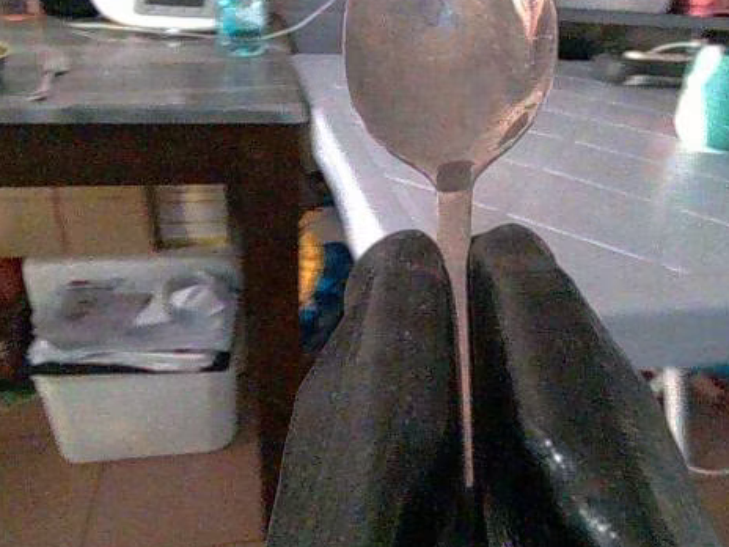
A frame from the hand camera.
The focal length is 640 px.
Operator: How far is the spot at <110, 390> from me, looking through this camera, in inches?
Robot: 41.7 inches
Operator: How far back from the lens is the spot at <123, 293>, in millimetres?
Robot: 1138 millimetres
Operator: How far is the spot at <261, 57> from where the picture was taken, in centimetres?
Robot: 86.8 centimetres
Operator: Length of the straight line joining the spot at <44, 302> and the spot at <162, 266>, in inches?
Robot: 8.2 inches
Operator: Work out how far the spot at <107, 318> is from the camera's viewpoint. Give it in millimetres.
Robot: 1075 millimetres
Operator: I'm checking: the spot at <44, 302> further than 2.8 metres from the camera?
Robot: No
